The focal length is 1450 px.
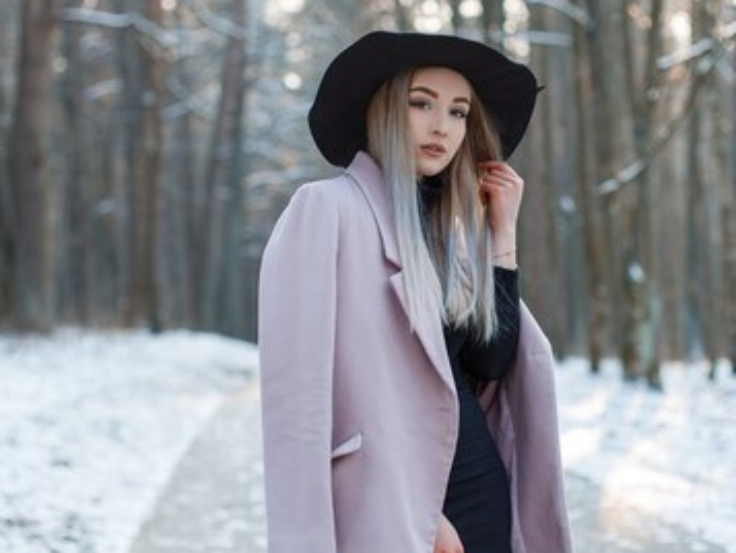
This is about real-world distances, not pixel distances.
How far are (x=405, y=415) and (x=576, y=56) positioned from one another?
21002 mm

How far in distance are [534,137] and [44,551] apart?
23575 mm

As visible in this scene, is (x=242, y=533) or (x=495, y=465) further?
(x=242, y=533)

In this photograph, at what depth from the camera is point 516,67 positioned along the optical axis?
367 cm

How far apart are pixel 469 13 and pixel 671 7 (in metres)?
5.52

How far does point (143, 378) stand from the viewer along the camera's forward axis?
22.0 metres

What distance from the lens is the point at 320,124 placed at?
3716 mm

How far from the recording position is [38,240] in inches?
949

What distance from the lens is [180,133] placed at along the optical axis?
1771 inches

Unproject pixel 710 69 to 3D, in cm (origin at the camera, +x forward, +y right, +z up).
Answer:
(1630, 389, 236)

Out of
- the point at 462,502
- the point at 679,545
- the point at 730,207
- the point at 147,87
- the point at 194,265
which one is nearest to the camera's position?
the point at 462,502

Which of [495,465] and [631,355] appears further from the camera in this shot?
[631,355]

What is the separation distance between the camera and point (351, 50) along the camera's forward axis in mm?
3533

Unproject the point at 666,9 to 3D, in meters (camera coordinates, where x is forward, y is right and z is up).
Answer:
(33.52, 6.98, 6.23)

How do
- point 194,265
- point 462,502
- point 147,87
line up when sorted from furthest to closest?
point 194,265 → point 147,87 → point 462,502

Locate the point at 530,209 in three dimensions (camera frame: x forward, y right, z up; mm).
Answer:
(33038, 3736, 1537)

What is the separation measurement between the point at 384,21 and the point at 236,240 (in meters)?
7.32

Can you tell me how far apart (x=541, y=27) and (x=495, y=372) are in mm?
25131

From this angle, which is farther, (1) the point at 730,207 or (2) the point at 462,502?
(1) the point at 730,207

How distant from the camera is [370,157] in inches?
143

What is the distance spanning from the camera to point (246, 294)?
57.5 m

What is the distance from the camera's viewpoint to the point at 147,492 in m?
12.5

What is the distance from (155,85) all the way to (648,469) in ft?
70.8
